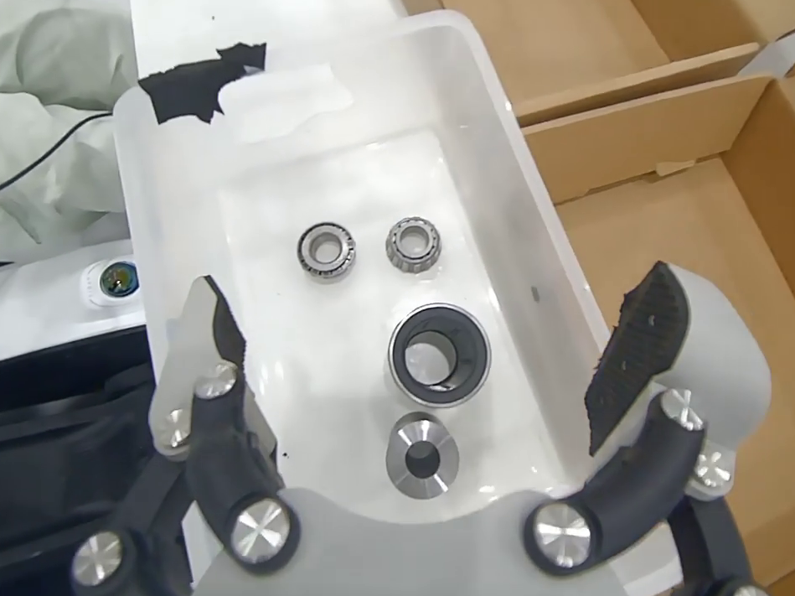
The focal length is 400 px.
1. will need to grip the cylindrical bearing @ 326,247, how wide is it
(in centimetres) Number only.
3.8
2. What's the depth of the cylindrical bearing @ 326,247 in this frame, in centimetres? Number only.
27.3
